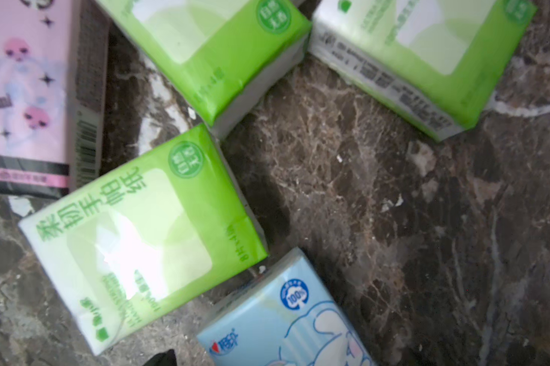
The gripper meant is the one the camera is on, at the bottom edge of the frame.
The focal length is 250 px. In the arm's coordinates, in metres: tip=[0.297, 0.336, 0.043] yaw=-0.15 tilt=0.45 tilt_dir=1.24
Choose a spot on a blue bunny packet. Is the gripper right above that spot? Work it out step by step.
Blue bunny packet: pixel (303, 338)
Where the gripper would land: (286, 359)
Gap right in the image ≈ 0.006 m
Gap up in the image ≈ 0.008 m
Image right, in the arm's axes = (cos(yaw), sin(yaw)) = (cos(-0.15), sin(-0.15)) = (0.989, -0.149)
Image up, in the arm's axes = (-sin(yaw), cos(yaw)) = (0.149, 0.989)
Move = gap right * image right + gap up * image up = 0.006 * (0.989, -0.149) + 0.008 * (0.149, 0.989) = (0.007, 0.007) m
Goal = tip + move = (0.297, 0.336) + (0.007, 0.007) = (0.304, 0.343) m
Distance to move = sqrt(0.007^2 + 0.007^2) = 0.010 m
Lined up (within 0.02 m)? 0.010 < 0.02, so yes
